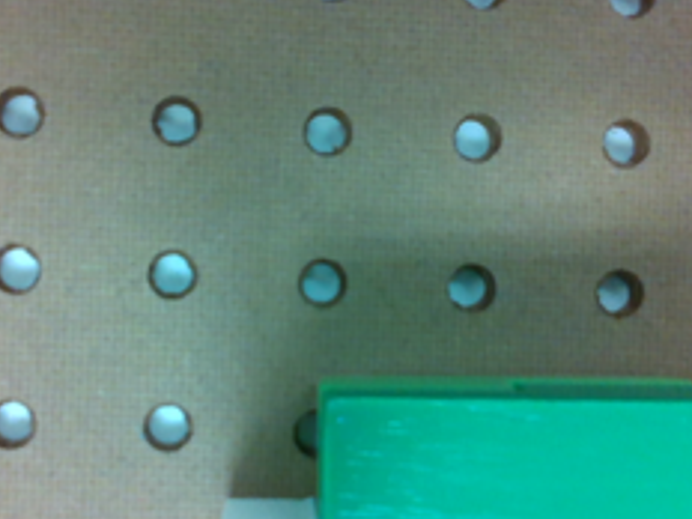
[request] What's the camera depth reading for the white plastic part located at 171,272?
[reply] 15.4 centimeters.
